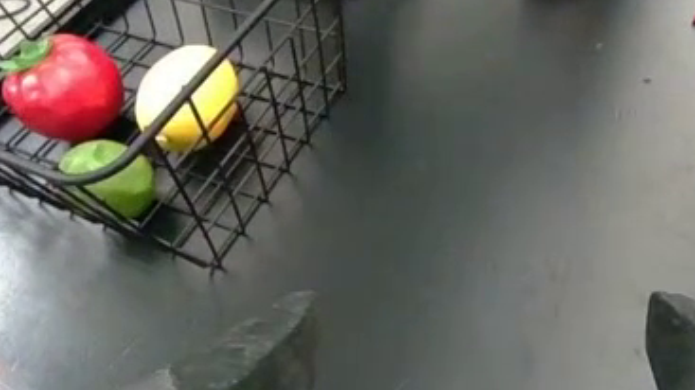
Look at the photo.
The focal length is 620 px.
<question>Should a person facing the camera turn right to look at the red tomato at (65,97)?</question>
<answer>Yes</answer>
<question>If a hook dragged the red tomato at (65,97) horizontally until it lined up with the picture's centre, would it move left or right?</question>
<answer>Right</answer>
